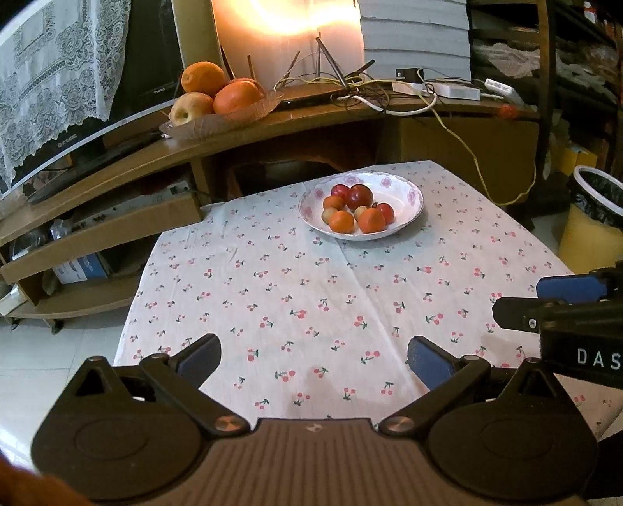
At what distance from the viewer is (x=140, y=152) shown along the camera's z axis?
20.59 inches

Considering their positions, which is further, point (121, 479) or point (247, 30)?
point (247, 30)

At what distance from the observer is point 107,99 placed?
0.47 meters

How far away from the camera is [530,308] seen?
119 mm

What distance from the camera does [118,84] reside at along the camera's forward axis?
476 mm

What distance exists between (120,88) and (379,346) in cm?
77.4

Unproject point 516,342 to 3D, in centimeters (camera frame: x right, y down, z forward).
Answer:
(20.0, 7.2, 22.9)

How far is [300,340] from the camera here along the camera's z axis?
0.28 metres

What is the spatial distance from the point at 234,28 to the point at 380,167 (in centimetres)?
61.5

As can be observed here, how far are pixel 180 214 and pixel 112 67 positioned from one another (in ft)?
1.45

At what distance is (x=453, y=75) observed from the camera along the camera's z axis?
0.72 metres

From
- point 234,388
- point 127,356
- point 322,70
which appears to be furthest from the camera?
point 322,70

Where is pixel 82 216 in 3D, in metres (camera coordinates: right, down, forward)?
(-0.515, -0.118, 0.486)

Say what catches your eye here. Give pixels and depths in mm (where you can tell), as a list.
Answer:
- yellow bin (591, 222)
- cherry-print cloth (331, 295): 322 mm
- white floral plate (408, 194): 417 mm

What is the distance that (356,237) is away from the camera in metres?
0.35

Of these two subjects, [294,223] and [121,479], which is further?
[294,223]

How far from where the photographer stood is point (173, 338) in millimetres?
299

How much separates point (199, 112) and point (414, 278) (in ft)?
1.38
